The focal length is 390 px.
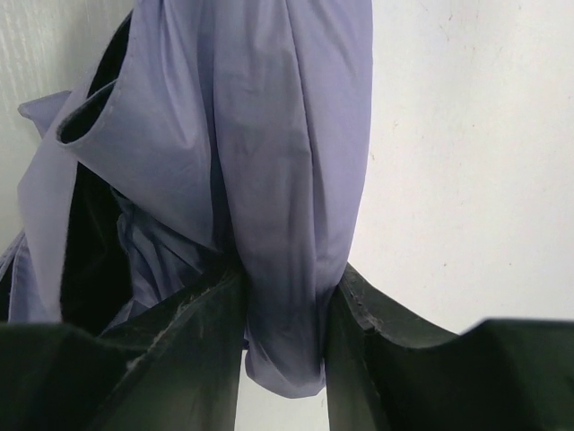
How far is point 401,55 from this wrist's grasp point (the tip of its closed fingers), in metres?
0.13

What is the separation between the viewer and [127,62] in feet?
0.27

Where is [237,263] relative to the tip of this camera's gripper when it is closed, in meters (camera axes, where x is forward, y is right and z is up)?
(-0.028, -0.014, 0.003)

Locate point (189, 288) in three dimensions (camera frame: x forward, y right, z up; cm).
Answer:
(10.4, -2.6, -2.0)

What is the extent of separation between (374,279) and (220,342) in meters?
0.16

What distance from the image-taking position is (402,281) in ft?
0.83

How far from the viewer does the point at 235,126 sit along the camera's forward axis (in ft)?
0.30

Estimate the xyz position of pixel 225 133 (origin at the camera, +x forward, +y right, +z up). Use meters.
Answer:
(0.094, -0.015, 0.020)

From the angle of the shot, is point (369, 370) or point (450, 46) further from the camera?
point (450, 46)

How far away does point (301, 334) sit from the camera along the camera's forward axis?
115 millimetres

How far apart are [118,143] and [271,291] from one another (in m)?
0.06

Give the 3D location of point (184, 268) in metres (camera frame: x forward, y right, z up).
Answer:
(0.118, -0.031, -0.016)

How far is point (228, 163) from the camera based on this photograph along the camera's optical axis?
0.10 meters

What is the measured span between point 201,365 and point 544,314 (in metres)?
0.44

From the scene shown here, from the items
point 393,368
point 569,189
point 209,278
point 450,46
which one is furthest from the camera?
point 569,189

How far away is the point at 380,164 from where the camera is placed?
0.21 meters

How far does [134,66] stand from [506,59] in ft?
0.82

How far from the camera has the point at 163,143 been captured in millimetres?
92

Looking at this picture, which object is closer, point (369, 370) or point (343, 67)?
point (369, 370)

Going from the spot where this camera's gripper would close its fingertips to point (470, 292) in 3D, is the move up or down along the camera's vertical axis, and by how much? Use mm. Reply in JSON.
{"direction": "down", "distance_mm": 43}

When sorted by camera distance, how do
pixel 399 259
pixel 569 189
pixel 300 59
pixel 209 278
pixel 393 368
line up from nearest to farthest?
1. pixel 393 368
2. pixel 300 59
3. pixel 209 278
4. pixel 399 259
5. pixel 569 189

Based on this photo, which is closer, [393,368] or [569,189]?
[393,368]

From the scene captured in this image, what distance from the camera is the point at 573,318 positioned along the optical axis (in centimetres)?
45.7

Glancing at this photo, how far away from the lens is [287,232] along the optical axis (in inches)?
3.96

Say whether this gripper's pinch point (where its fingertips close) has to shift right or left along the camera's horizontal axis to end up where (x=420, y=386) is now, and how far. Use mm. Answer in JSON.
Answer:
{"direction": "right", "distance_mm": 19}

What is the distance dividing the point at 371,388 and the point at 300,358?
0.05m
